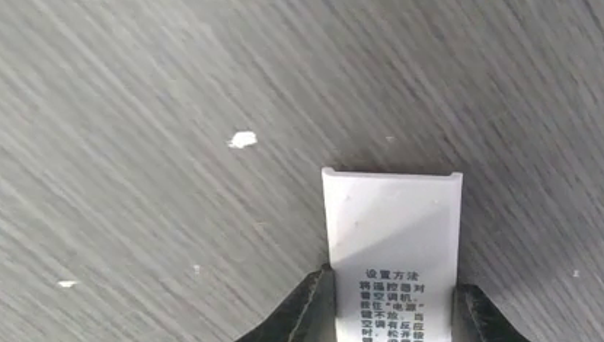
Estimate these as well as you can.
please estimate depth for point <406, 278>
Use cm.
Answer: 14.1 centimetres
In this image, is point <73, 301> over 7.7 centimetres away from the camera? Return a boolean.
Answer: true
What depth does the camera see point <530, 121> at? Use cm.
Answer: 12.4 centimetres
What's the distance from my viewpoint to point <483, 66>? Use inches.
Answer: 4.7 inches
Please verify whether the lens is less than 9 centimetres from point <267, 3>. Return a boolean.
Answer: false
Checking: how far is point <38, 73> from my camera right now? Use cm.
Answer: 13.5 centimetres
